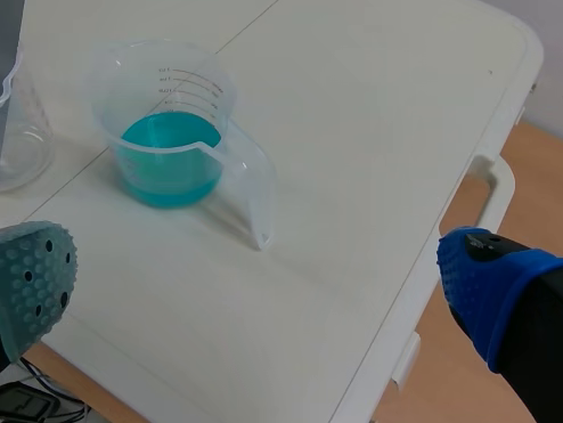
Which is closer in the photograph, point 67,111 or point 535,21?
point 67,111

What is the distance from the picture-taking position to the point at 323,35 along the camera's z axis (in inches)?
18.50

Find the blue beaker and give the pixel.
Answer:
(166, 131)

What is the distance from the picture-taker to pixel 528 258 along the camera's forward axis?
0.085 m

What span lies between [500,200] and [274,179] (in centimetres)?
20.8

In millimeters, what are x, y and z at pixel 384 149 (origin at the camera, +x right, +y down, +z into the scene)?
(92, -55, 397)

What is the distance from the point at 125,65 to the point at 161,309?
16.7cm

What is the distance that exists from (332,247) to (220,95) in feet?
0.453

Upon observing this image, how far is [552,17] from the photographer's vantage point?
60.0 cm

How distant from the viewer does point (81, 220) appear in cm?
33.5

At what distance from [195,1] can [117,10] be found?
7.9 cm

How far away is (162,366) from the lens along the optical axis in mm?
285

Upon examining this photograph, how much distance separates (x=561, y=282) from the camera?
3.07 inches

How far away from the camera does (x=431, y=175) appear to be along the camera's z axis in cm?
38.6

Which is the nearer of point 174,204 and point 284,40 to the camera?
point 174,204

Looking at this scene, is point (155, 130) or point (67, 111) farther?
point (67, 111)

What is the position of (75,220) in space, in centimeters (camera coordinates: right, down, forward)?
(-15.2, 0.7, 33.4)

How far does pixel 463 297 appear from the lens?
103mm
